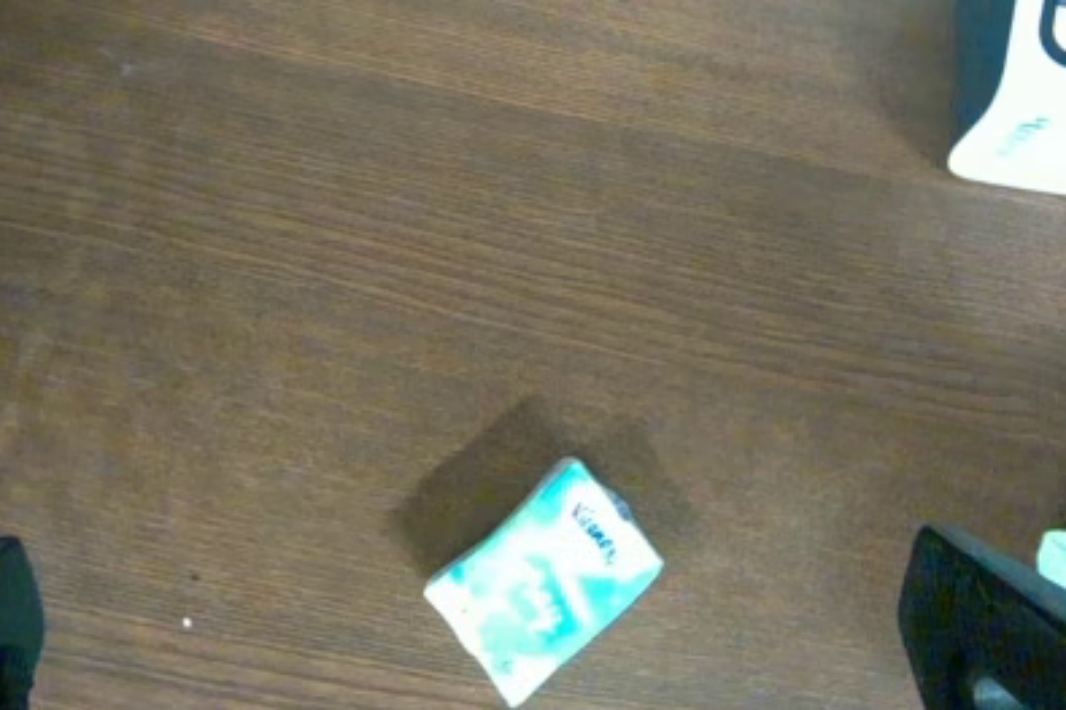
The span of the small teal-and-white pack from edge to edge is 5.1cm.
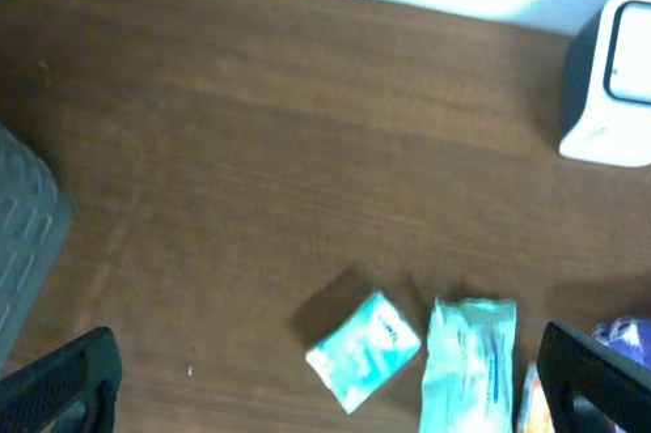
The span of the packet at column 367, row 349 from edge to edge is 5.2cm.
